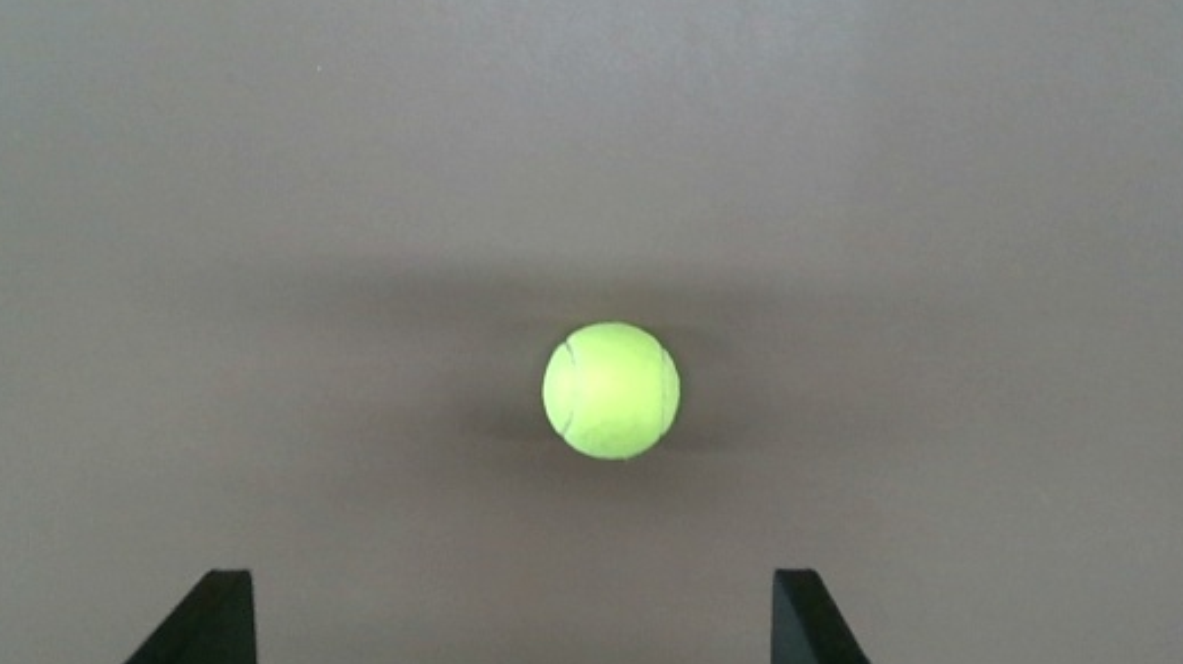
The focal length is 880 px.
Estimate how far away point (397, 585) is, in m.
0.48
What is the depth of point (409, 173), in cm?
44.8
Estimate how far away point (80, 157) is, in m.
0.45
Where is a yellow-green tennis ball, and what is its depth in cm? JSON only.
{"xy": [613, 379], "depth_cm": 41.1}
